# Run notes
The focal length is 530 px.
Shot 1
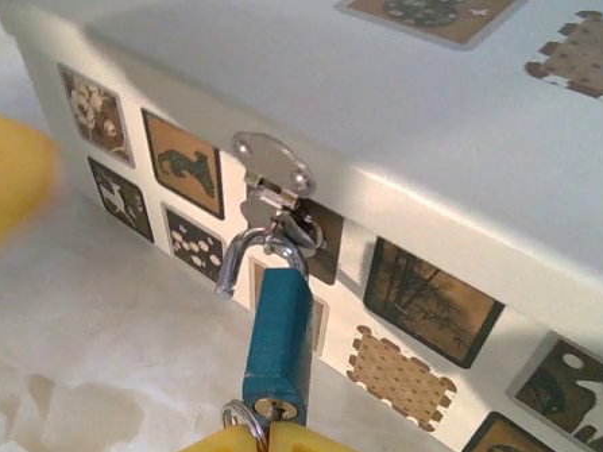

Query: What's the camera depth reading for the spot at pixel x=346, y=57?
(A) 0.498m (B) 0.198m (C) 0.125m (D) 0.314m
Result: C
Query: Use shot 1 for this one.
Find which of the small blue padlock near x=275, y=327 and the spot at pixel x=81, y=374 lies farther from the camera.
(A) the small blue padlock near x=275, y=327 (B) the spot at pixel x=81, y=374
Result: B
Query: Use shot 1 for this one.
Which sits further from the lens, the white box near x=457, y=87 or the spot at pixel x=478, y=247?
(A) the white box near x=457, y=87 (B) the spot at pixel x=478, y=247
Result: A
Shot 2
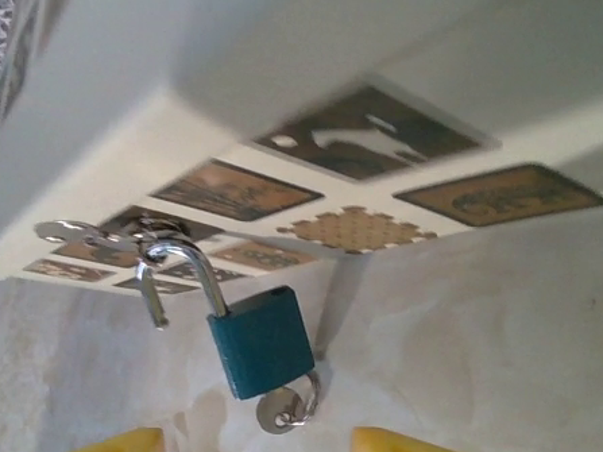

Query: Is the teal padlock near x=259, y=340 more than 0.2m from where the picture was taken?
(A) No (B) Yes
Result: A
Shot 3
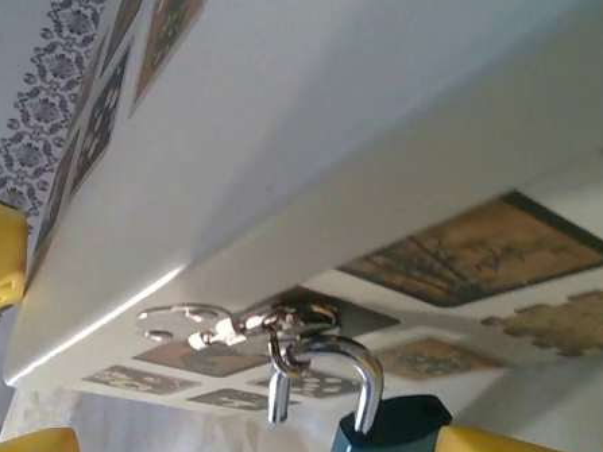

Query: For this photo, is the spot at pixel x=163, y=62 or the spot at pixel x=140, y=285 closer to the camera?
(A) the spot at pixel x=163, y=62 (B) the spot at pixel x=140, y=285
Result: B
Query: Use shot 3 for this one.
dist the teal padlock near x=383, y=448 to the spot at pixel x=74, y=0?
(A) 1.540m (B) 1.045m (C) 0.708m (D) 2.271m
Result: C
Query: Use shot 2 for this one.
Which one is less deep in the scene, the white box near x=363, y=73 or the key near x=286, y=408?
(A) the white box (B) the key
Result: A
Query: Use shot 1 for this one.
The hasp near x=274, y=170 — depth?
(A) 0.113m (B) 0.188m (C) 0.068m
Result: A
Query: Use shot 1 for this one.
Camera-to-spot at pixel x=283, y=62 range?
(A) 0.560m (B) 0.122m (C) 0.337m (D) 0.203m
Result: B
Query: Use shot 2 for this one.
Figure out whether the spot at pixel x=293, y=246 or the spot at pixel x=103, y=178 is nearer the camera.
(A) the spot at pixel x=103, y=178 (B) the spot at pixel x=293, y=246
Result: A
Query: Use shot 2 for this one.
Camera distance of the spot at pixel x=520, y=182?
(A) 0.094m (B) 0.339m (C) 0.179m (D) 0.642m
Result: A
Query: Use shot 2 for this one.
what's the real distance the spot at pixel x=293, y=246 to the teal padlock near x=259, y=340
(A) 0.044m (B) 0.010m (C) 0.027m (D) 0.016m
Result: C
